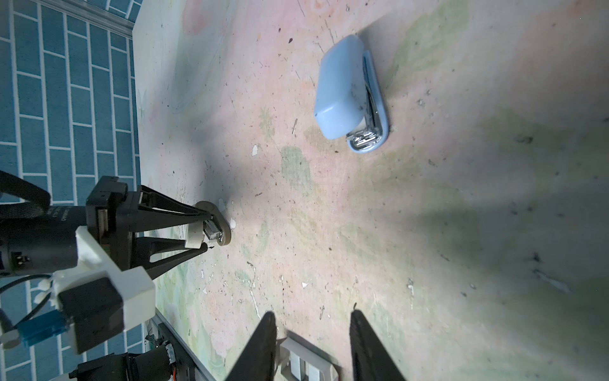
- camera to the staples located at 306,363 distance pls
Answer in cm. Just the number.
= 18.1
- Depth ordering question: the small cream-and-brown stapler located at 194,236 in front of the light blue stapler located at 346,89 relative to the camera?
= No.
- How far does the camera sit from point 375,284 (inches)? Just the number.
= 5.7
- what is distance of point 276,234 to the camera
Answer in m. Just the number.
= 0.212
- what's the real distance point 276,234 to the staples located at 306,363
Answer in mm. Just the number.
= 106
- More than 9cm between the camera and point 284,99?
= Yes.
